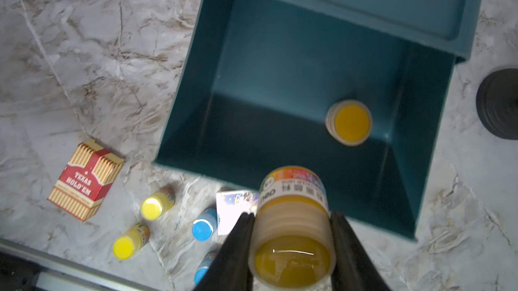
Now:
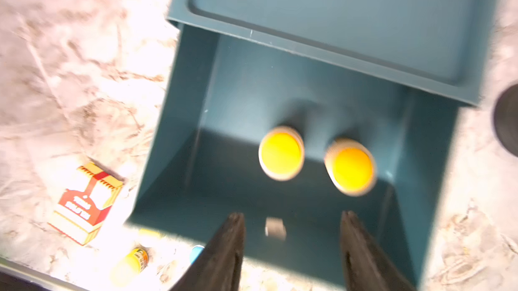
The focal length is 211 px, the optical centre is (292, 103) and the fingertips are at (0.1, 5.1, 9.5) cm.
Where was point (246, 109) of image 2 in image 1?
[257, 75]
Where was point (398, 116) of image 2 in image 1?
[395, 82]
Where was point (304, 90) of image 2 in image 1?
[309, 58]
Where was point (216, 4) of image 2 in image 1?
out of view
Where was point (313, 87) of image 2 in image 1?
[318, 56]
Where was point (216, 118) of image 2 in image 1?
[229, 83]
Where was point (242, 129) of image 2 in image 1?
[252, 93]
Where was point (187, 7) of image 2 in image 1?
out of view
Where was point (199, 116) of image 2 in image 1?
[212, 81]
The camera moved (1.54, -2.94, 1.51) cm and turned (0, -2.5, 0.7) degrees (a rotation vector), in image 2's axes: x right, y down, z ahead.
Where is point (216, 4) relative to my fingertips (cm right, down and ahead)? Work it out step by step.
In image 1: out of view, so can't triangulate
Depth by eye ≈ 12.3 cm
Right of the camera ≈ -4.5 cm
Down from the camera ≈ -5.4 cm
From the fingertips = (right, down, depth) − fingertips = (-4.5, -5.4, 12.3) − (0.1, 5.1, 9.5) = (-4.6, -10.5, 2.8) cm
If I closed now, would that point be between the fingertips? no
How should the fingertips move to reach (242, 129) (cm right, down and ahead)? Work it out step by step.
In image 1: (252, 93)
Lens distortion: small, but non-square pixels can throw off triangulation
Depth by eye ≈ 18.7 cm
Right of the camera ≈ -4.4 cm
Down from the camera ≈ 2.1 cm
From the fingertips = (right, down, depth) − fingertips = (-4.4, 2.1, 18.7) − (0.1, 5.1, 9.5) = (-4.5, -3.0, 9.2) cm
If I closed now, would that point be between the fingertips? no
